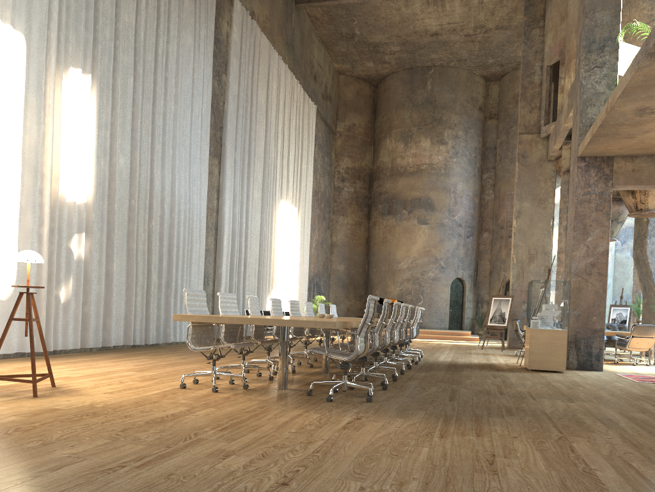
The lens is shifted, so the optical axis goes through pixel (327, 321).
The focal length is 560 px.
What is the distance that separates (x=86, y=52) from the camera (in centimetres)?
889

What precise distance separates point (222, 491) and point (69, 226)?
7.42 m

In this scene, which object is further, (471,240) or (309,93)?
(471,240)

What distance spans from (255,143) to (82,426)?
43.6 feet

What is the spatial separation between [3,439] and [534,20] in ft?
61.3

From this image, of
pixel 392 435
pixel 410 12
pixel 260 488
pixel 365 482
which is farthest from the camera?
pixel 410 12

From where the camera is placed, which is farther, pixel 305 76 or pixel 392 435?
pixel 305 76

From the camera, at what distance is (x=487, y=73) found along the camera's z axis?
24.6 m

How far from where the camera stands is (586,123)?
10146mm

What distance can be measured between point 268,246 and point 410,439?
1384cm

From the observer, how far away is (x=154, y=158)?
35.7ft

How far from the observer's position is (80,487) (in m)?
2.54

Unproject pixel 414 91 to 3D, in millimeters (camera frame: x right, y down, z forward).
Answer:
(3765, -9940, 24241)

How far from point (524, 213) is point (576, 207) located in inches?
278

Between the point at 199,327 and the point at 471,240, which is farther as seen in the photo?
the point at 471,240

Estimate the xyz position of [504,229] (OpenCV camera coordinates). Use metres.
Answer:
(7.64, -4.02, 24.29)

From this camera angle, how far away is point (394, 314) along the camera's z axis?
23.4 ft

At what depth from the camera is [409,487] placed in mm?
2752

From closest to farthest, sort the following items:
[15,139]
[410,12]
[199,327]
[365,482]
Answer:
[365,482]
[199,327]
[15,139]
[410,12]

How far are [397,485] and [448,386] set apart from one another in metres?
4.26

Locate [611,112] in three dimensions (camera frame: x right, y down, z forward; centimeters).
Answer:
(403, -297, 798)

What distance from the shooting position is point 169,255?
38.0ft

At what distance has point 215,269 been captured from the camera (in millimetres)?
14060
